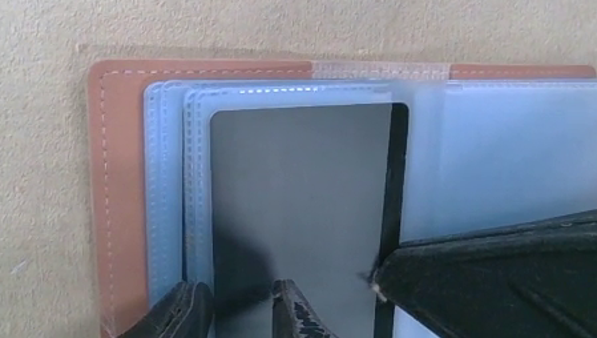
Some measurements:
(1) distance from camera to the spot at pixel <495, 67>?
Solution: 186 mm.
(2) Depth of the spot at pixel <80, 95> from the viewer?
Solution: 138 mm.
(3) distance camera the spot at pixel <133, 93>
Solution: 142 mm.
